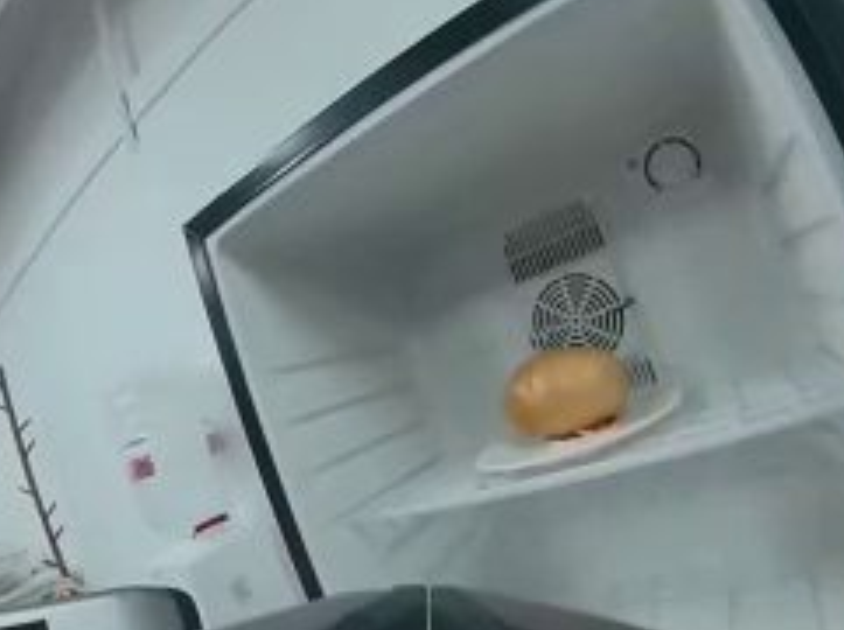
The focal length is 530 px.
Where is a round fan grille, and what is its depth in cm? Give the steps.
Position in the image: (576, 313)
Opposite edges: (534, 311), (625, 311)
Span in the image = 625 - 534 = 91 px
Physical span ≈ 8.0 cm
Depth = focal length × physical span / span in the image = 530 × 8.0 / 91 = 46.6 cm
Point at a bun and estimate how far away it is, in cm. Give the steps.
Position in the image: (562, 393)
Opposite edges: (506, 393), (625, 393)
Span in the image = 625 - 506 = 119 px
Physical span ≈ 8.2 cm
Depth = focal length × physical span / span in the image = 530 × 8.2 / 119 = 36.5 cm
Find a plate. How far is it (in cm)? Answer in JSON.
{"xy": [625, 432], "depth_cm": 33.2}
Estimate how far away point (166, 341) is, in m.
1.484
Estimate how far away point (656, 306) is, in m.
0.422
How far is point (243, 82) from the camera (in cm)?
127.6
